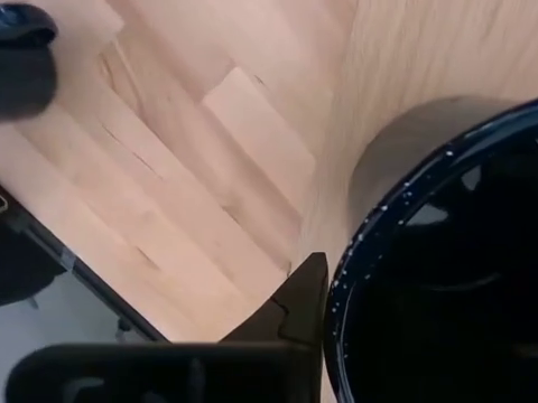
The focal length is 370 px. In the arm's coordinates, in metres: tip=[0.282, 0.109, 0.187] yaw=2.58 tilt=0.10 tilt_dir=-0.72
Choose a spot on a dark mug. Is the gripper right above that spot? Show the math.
Dark mug: at (6, 73)
Where the gripper would land: (347, 211)
Offset right in the picture ≈ -0.233 m
Offset up in the picture ≈ 0.054 m
Picture right, in the arm's axes = (cos(yaw), sin(yaw)) = (cos(2.58), sin(2.58)) = (-0.846, 0.533)
Picture up, in the arm's axes = (-sin(yaw), cos(yaw)) = (-0.533, -0.846)
Move = offset right × picture right + offset up × picture up = -0.233 × (-0.846, 0.533) + 0.054 × (-0.533, -0.846) = (0.168, -0.170) m
Target = tip + move = (0.282, 0.109) + (0.168, -0.170) = (0.450, -0.061) m
Distance to move = √(0.168² + (-0.170)²) = 0.239 m
Lined up (within 0.02 m)? 0.239 ≥ 0.02, so no
